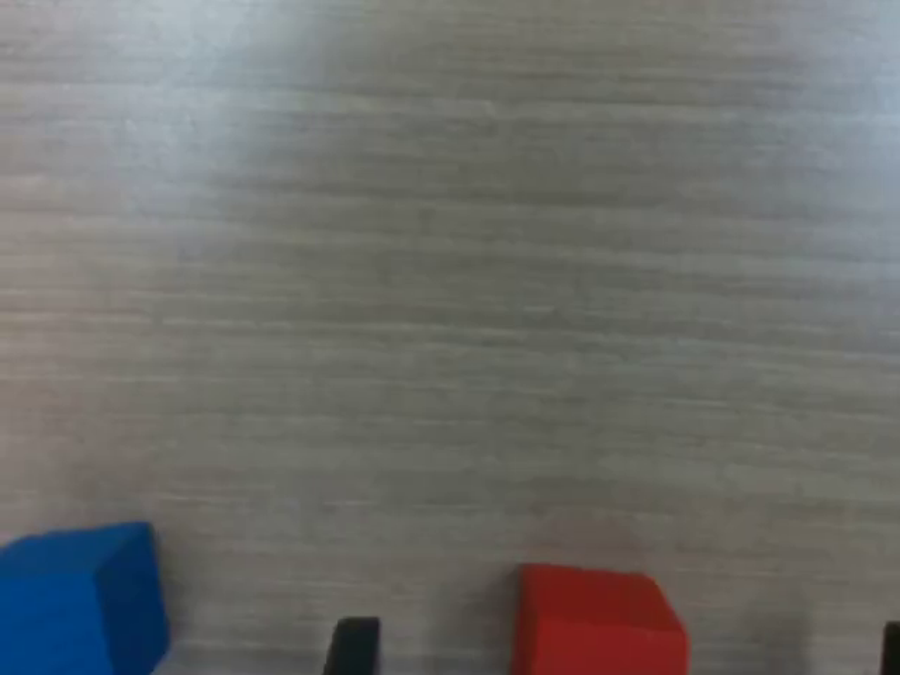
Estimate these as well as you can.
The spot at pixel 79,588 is 1.1 inches above the table.
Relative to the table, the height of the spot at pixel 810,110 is 0.0 inches.
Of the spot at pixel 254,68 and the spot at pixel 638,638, the spot at pixel 254,68 is lower.
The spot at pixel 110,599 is 0.9 inches above the table.
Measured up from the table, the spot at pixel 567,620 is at 1.0 inches.
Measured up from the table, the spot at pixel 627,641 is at 1.0 inches.
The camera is 6.3 inches above the table.
